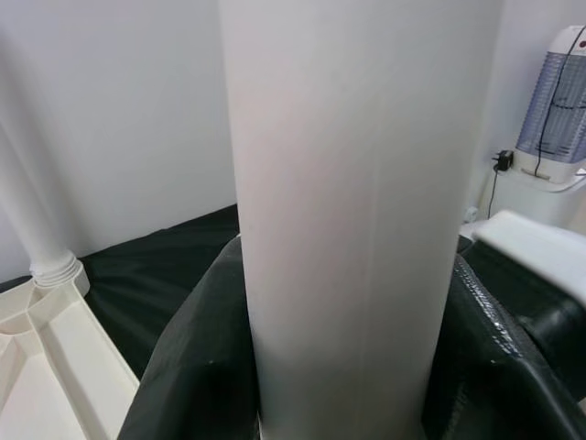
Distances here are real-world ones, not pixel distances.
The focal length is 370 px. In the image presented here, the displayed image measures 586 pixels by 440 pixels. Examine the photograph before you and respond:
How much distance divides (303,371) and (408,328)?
18mm

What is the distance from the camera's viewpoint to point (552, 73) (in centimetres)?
95.6

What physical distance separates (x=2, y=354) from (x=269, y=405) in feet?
1.449

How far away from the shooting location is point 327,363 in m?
0.057

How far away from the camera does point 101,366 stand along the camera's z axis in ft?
1.227

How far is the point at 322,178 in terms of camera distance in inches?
2.22

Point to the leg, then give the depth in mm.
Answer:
(352, 220), 57 mm

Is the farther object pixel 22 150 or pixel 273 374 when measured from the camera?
pixel 22 150

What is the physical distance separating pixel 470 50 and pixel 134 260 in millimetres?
553

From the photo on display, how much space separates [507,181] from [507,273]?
44.09 inches

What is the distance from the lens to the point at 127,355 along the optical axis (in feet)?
1.304

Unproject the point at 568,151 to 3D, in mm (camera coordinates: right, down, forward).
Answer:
(732, -178, 988)

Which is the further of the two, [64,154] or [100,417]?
[64,154]

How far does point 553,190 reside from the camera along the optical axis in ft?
3.317

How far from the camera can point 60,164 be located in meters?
0.456

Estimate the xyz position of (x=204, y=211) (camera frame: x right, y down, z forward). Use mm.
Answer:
(-155, -12, 632)

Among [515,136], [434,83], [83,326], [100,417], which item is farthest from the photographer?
[515,136]

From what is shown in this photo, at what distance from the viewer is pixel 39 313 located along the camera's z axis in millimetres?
415
